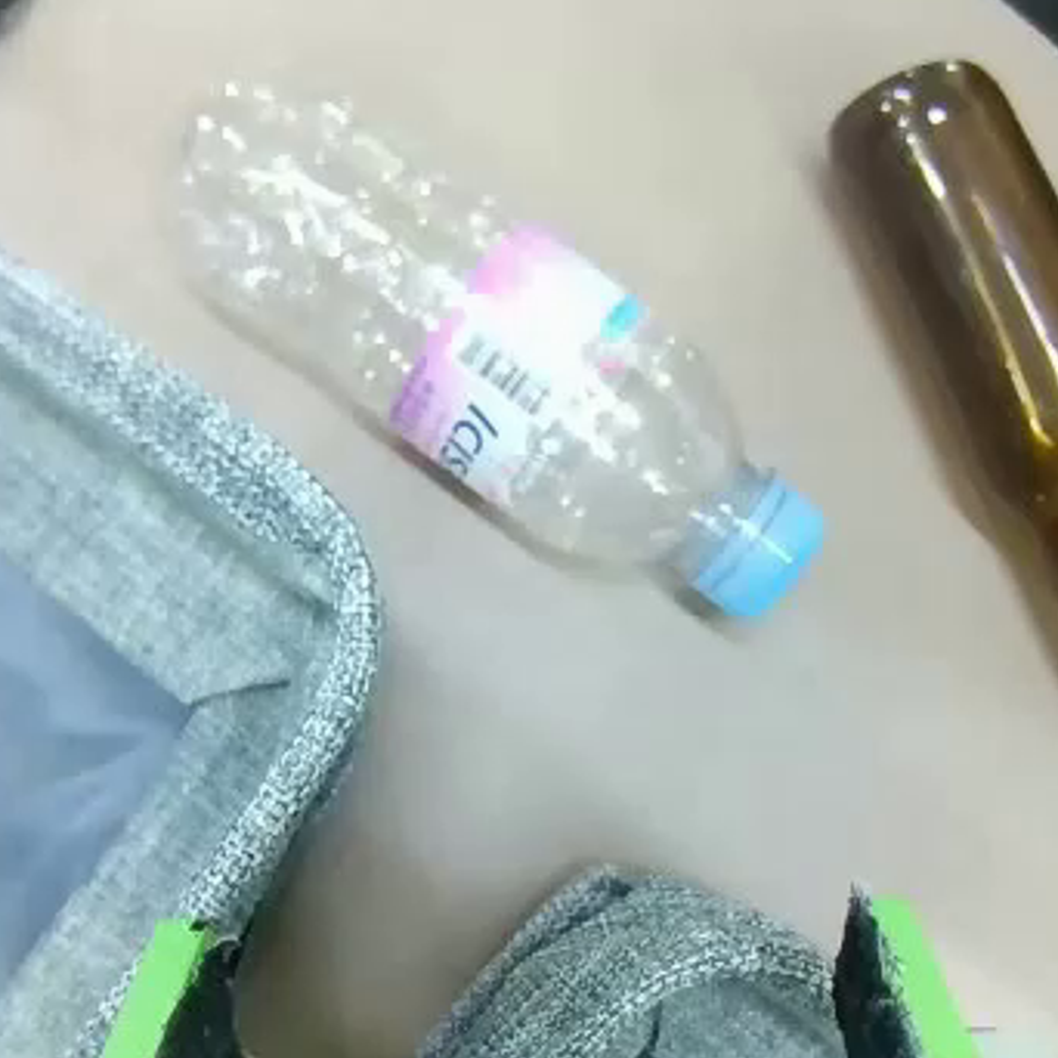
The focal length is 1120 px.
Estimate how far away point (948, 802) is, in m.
0.28
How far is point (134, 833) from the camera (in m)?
0.23
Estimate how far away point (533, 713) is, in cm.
26.5
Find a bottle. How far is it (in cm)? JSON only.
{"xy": [477, 335], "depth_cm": 22.3}
